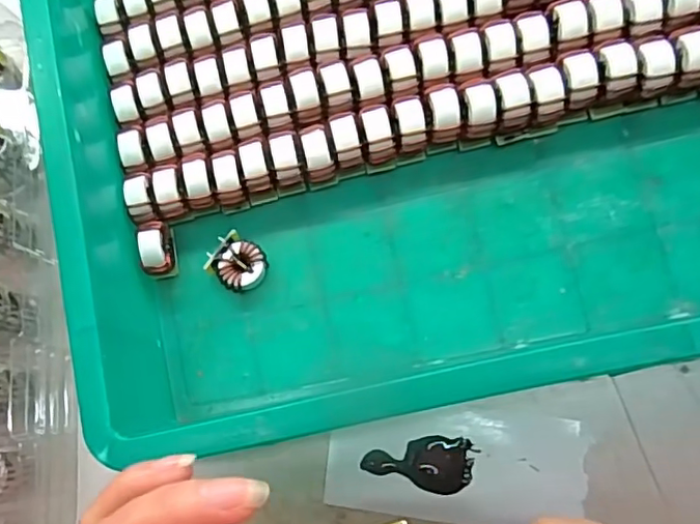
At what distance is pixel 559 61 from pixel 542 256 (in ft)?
0.29

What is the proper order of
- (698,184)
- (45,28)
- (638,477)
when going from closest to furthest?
(45,28)
(638,477)
(698,184)

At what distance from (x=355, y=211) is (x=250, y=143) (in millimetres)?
63

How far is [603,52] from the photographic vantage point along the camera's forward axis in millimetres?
312

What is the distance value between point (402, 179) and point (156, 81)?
0.14 m

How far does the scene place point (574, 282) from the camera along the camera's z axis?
1.022 ft

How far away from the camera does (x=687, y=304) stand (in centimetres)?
31.0

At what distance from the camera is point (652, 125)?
13.06 inches

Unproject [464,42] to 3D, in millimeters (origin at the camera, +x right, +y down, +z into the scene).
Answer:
(48, -99, 314)

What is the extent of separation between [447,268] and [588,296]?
6.4 cm

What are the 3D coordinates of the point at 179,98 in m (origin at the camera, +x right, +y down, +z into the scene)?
(-0.089, -0.082, 0.312)

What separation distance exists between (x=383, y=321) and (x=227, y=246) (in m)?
0.09

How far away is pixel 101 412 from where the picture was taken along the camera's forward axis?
0.723 feet

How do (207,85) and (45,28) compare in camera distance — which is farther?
(207,85)

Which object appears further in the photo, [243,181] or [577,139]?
[577,139]

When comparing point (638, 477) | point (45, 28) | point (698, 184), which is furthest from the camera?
point (698, 184)

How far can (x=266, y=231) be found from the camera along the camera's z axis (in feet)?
1.04

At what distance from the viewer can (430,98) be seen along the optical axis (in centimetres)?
30.8

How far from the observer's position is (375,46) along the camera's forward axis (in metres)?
0.32

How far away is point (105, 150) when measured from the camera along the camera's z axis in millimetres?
289

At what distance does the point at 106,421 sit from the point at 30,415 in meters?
0.07

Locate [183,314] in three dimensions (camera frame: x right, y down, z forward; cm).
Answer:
(-8.9, 2.8, 31.0)
